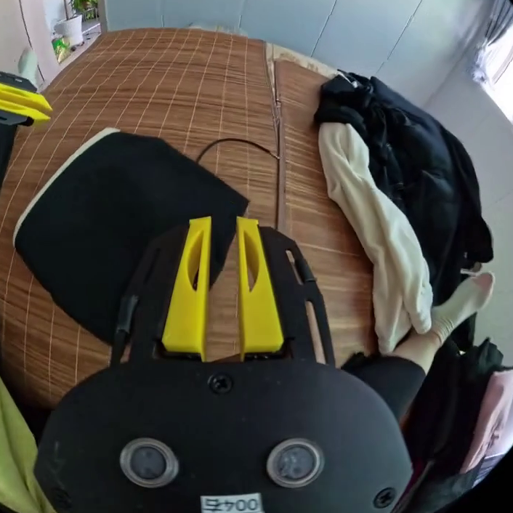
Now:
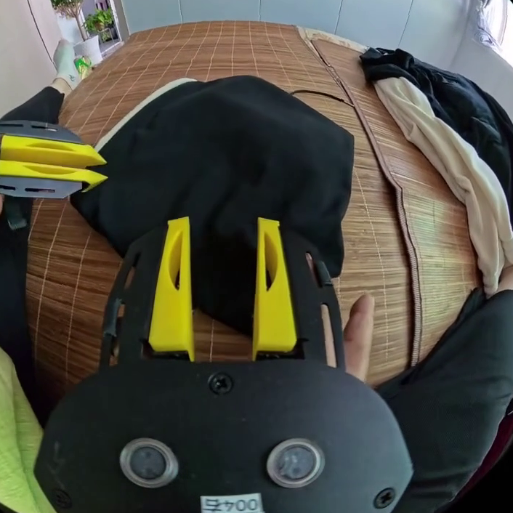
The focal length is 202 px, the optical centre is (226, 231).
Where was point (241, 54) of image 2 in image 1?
[189, 82]
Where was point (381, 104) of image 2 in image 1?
[315, 153]
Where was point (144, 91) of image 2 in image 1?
[84, 126]
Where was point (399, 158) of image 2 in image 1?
[305, 222]
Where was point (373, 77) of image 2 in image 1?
[321, 118]
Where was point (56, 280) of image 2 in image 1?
[13, 303]
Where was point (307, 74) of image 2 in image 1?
[245, 114]
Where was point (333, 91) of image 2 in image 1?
[265, 137]
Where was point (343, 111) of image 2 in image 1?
[263, 165]
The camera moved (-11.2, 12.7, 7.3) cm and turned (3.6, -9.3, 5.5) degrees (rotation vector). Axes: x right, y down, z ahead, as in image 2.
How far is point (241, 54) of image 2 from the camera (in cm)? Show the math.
Match in image 1: (189, 82)
Lens distortion: too large to triangulate
Depth by eye ≈ 47.8 cm
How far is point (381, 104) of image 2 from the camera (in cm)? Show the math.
Match in image 1: (315, 153)
Lens distortion: too large to triangulate
Depth by eye ≈ 37.3 cm
